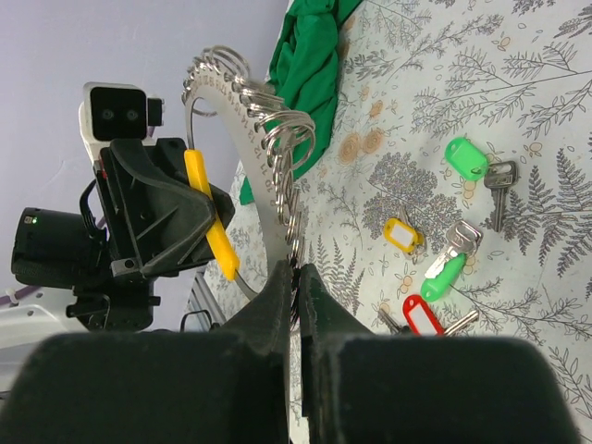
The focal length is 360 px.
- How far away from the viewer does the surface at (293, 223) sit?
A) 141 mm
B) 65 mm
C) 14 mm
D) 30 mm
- A
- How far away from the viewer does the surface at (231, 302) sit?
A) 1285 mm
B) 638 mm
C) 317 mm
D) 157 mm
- B
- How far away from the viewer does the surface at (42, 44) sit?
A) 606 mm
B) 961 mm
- A
